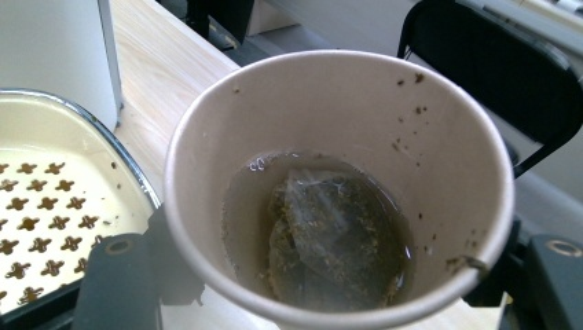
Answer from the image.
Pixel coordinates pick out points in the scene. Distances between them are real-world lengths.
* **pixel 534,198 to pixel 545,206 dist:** 5.1 cm
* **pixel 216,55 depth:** 43.8 cm
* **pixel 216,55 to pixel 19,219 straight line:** 36.2 cm
